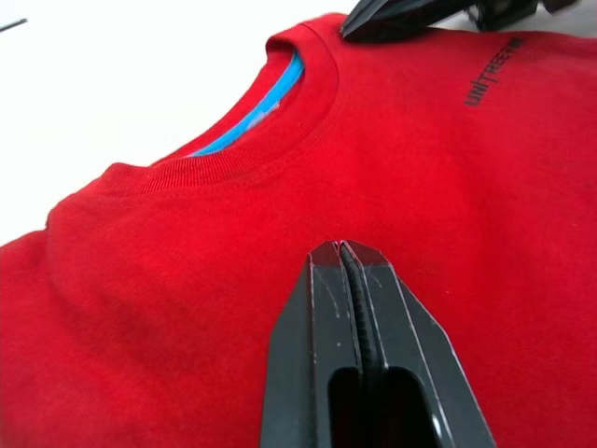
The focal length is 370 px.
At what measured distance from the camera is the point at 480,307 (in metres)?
0.09

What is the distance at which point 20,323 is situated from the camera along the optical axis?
0.337ft

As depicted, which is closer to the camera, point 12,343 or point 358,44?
point 12,343

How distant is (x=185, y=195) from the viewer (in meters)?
0.13

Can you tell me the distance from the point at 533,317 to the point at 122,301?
0.354ft

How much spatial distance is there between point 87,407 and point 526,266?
117 millimetres

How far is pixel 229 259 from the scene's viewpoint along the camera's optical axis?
4.24 inches

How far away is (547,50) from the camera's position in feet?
0.52

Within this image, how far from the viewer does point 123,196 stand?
12.6 cm

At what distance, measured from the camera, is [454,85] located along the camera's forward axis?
0.502 feet

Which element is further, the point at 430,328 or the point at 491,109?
the point at 491,109

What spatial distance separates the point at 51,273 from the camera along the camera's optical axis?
0.11m

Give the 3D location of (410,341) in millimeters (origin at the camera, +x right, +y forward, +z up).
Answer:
(19, 61, -20)

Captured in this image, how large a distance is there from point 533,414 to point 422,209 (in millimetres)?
61

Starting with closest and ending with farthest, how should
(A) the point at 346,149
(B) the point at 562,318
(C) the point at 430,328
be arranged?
(C) the point at 430,328 → (B) the point at 562,318 → (A) the point at 346,149

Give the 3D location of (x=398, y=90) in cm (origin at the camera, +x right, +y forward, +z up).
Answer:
(4.3, 15.5, 5.7)

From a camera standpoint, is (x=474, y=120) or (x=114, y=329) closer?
(x=114, y=329)

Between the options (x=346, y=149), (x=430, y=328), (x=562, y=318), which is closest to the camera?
(x=430, y=328)

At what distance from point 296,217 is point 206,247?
0.097ft

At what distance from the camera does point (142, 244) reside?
4.38 inches

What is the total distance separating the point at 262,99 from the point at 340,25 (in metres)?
0.06

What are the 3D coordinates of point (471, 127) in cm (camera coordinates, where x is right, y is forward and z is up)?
(6.5, 13.5, 3.5)
